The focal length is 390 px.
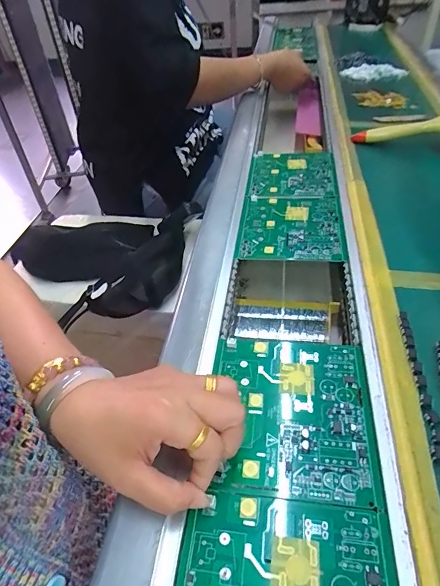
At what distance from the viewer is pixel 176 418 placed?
22.8 centimetres

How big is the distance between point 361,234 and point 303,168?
0.622 feet

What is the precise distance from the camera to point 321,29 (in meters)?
1.308

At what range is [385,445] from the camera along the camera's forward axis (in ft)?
0.881

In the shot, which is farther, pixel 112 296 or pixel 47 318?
pixel 112 296

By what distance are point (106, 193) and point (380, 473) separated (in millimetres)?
969

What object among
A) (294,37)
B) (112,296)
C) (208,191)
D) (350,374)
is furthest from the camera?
(294,37)

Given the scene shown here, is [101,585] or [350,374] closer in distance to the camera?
[101,585]

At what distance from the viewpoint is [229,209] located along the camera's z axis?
0.507 metres

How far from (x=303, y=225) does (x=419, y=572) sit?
0.348m

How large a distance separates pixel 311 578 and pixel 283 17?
1.681 metres

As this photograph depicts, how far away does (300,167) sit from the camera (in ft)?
1.904

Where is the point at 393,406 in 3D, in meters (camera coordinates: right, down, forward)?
(0.127, 0.083, 0.284)

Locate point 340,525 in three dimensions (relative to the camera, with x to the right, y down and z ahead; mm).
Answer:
(75, 145, 242)

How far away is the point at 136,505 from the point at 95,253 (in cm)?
63.3

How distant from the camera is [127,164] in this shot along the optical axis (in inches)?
38.34

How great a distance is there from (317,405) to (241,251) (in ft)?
0.678

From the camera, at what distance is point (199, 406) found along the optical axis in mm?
243

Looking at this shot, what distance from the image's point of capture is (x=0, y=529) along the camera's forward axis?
206 millimetres

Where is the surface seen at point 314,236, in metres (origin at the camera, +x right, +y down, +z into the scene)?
(0.111, -0.066, 0.452)

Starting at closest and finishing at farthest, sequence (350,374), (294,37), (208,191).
(350,374), (208,191), (294,37)

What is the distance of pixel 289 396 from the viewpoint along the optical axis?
0.311 meters

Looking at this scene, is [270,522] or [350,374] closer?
[270,522]
